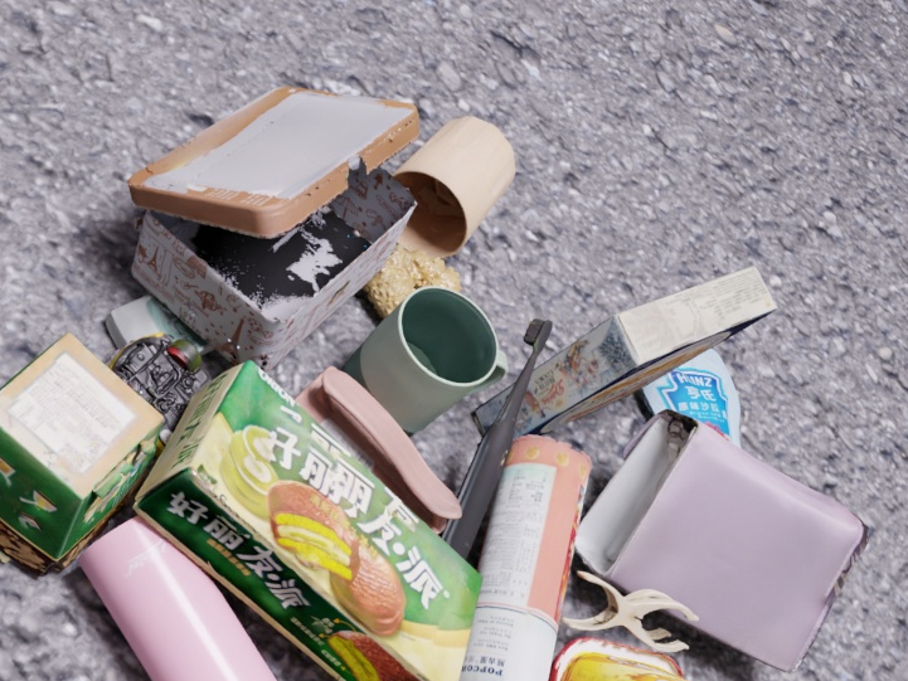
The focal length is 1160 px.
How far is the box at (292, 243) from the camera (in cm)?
80.6
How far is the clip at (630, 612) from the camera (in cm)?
85.7
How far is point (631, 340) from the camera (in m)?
0.902
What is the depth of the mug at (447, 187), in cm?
98.7
